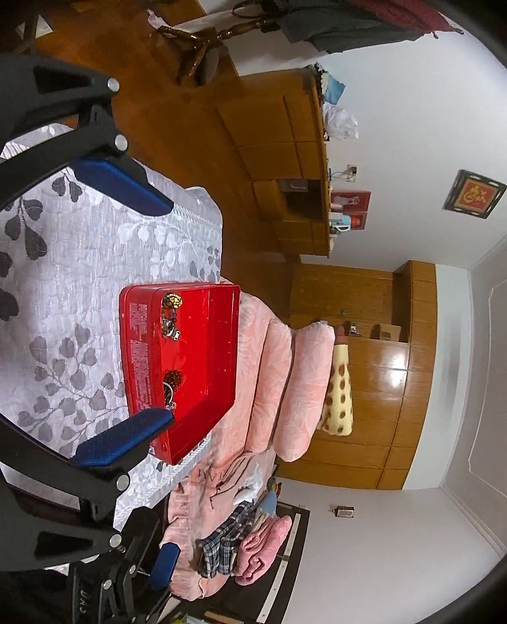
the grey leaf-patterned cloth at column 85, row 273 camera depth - 0.2m
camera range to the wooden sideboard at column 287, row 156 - 1.4m
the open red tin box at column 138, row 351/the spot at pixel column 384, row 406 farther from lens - The spot at pixel column 384, row 406
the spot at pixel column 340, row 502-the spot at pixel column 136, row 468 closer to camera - The spot at pixel column 136, row 468
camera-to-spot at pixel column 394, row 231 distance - 2.5m
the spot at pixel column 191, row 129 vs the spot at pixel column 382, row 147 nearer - The spot at pixel column 191, row 129
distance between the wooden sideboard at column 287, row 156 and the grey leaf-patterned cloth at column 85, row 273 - 1.6m
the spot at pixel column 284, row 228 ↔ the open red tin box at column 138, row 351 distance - 2.4m
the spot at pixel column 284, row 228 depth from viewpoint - 2.4m
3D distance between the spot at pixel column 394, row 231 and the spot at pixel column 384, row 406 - 2.4m
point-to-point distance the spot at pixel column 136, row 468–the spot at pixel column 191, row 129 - 1.4m
